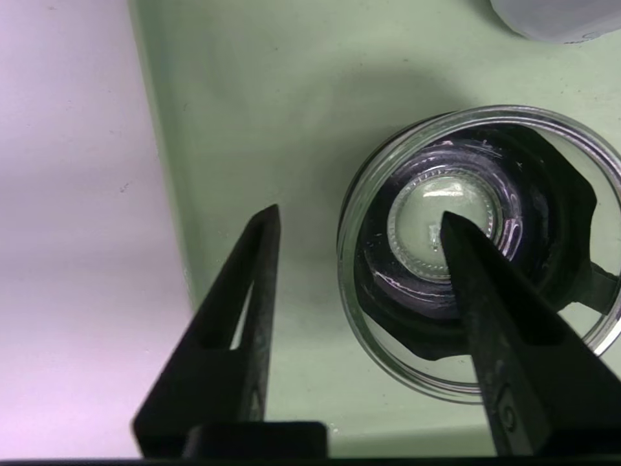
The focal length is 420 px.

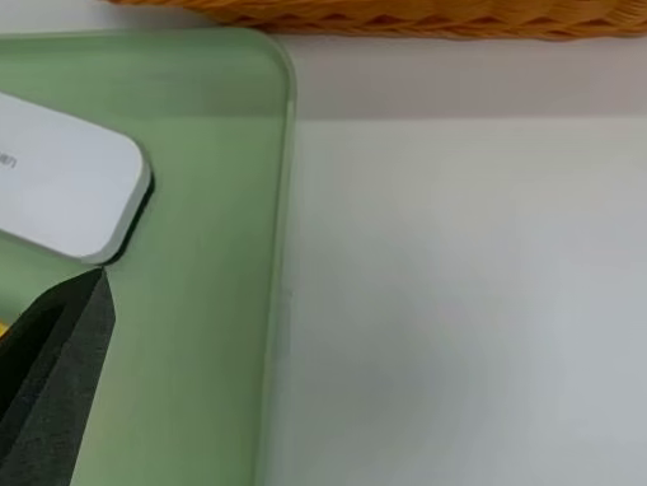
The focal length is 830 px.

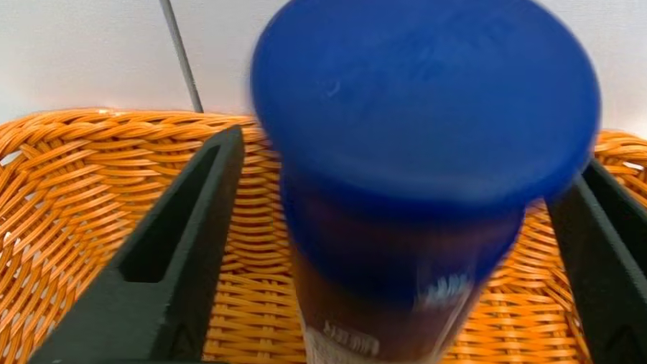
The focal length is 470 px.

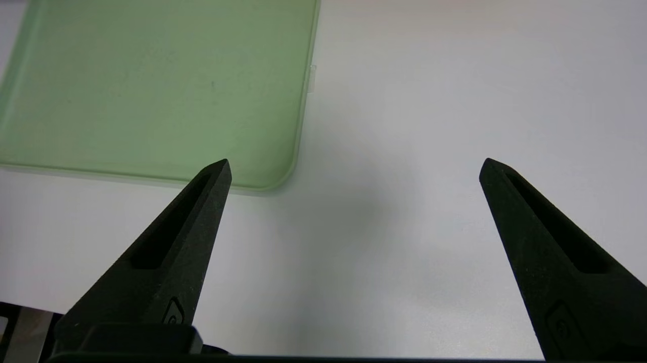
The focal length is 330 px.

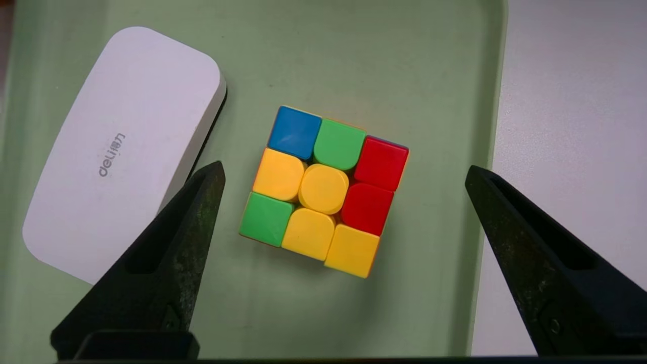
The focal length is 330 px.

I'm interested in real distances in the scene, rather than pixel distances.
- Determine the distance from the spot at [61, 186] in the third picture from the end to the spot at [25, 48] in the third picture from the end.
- That's roughly 2.4 inches.
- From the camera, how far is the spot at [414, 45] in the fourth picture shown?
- Depth: 12.8 inches.
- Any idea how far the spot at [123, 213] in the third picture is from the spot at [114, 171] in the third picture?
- Roughly 0.9 inches.
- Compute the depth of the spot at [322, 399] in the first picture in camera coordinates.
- The spot at [322, 399] in the first picture sits about 6.6 inches away.
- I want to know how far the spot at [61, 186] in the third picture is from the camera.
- It's roughly 8.3 inches from the lens.
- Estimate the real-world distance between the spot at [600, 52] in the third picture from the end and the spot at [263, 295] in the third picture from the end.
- Approximately 7.3 inches.
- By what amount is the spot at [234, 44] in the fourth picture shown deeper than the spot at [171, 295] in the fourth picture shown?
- That's about 11.3 inches.
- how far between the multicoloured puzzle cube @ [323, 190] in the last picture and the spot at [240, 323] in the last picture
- The distance is about 4.2 inches.
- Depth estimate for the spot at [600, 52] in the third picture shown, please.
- Its depth is about 6.8 inches.
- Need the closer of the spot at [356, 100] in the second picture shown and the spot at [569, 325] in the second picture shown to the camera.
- The spot at [569, 325] in the second picture shown is in front.
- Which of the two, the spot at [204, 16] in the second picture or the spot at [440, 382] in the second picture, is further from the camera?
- The spot at [204, 16] in the second picture, by depth.
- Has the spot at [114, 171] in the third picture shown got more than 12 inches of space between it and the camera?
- no
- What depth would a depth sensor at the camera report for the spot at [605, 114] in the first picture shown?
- Close to 5.4 inches.
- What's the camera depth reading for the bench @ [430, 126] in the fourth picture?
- About 12.0 inches from the camera.
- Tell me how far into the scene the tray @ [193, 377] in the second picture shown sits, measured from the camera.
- The depth is 14.4 inches.
